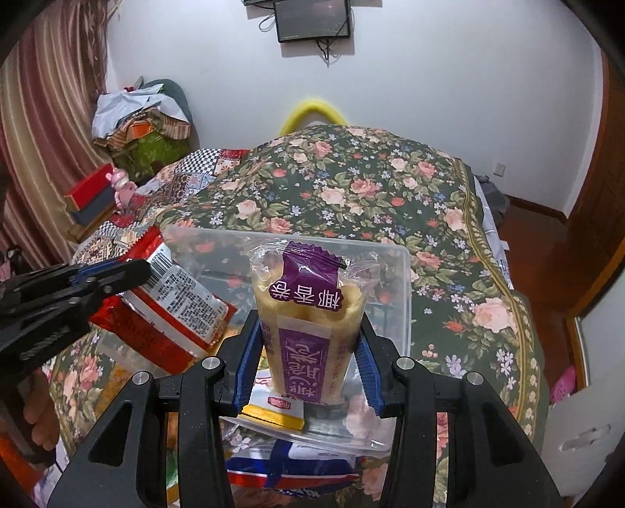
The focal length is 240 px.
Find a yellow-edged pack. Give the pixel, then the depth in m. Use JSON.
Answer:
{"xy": [277, 414], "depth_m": 0.156}

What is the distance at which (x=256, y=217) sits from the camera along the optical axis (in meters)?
0.42

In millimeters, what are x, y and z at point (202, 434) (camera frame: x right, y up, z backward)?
(-26, -44, -45)

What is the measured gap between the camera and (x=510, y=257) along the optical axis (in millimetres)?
982

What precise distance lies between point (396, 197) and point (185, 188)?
2.768 feet

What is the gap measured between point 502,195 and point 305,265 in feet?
5.09

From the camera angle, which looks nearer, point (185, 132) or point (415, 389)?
point (415, 389)

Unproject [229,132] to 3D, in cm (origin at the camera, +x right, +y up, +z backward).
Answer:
(-52.9, 88.6, -146.1)

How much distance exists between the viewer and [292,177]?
511mm

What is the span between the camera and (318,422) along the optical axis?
0.16 m

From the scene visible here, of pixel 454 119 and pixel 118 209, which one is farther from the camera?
pixel 454 119

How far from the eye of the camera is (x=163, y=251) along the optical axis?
16.3cm

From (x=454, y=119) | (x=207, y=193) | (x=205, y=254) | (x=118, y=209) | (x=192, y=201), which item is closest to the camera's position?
(x=205, y=254)

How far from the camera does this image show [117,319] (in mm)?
135

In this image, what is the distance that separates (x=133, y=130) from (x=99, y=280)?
61.07 inches

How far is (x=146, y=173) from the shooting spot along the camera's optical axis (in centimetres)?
123.6

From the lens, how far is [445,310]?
237 millimetres

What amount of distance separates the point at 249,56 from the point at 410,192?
133.4 centimetres
